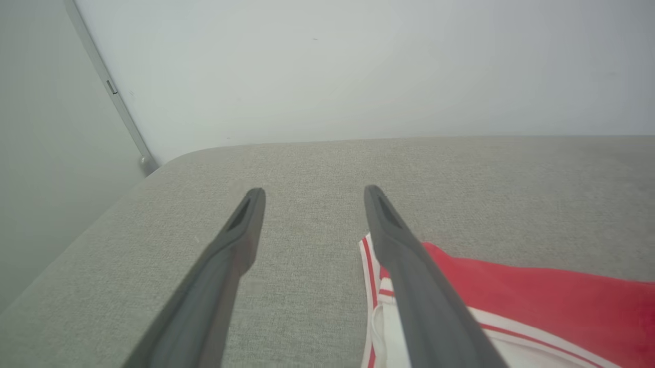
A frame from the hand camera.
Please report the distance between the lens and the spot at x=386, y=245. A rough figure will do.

0.08 metres

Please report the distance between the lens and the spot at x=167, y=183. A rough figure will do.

0.40 metres

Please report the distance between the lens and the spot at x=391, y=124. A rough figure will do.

0.64 metres

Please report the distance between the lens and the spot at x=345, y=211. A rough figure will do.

0.29 metres

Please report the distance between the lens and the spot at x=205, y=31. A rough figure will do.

0.57 metres

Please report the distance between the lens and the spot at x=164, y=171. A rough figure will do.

0.45 metres

